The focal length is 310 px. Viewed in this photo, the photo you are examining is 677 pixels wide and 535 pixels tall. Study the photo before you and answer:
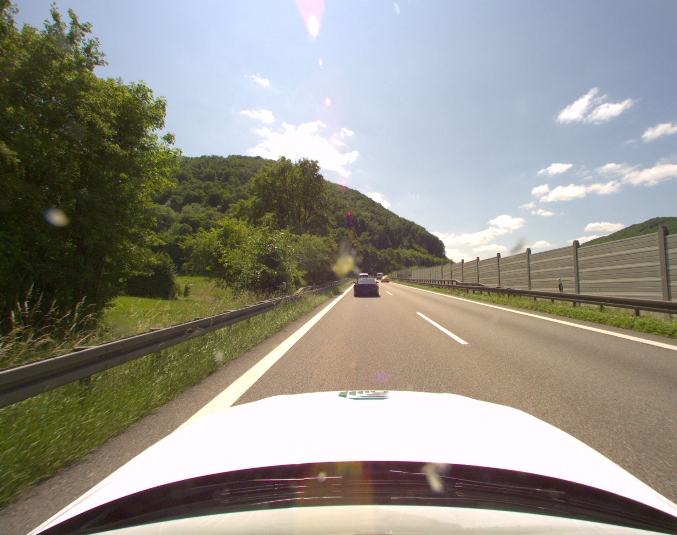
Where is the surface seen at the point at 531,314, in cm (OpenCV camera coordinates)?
(722, 173, 1097)

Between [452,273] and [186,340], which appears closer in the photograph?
[186,340]

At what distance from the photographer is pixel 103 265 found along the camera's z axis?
12149mm

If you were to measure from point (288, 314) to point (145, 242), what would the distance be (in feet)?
24.3

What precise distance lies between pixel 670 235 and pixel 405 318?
861cm

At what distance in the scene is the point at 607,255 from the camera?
37.4ft

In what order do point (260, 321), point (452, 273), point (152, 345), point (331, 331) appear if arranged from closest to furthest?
point (152, 345) → point (260, 321) → point (331, 331) → point (452, 273)

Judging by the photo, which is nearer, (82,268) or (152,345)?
(152,345)

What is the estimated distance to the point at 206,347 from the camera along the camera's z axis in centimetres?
522

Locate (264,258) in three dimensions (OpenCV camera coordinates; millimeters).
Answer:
(-3596, -447, 15693)

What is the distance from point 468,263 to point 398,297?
33.7 ft

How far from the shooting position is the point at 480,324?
9055mm

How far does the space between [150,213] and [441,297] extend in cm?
1703

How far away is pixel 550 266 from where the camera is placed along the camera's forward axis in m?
15.1

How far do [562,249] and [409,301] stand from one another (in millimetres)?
8094

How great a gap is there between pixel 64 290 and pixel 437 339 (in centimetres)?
1301

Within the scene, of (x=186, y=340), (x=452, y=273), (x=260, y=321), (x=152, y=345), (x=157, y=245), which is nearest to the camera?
(x=152, y=345)

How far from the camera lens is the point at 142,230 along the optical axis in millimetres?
12759

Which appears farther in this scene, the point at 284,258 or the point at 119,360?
the point at 284,258

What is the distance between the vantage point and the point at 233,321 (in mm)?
7291

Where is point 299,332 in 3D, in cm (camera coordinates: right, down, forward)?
(-105, 177, 860)

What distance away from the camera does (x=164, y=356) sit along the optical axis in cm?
493

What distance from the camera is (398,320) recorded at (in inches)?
401
